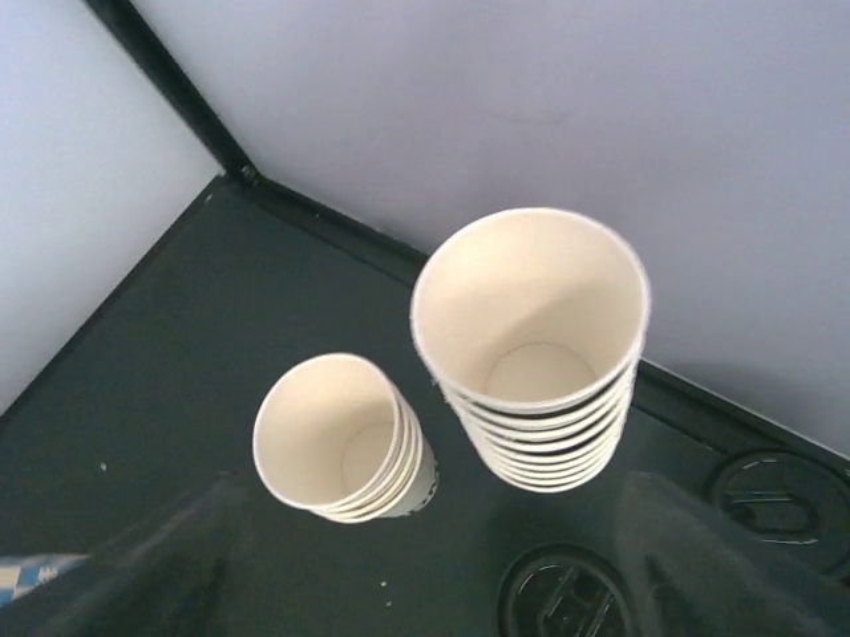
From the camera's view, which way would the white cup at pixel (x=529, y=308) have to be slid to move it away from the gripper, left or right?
right
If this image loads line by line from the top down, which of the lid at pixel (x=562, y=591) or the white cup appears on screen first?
the white cup
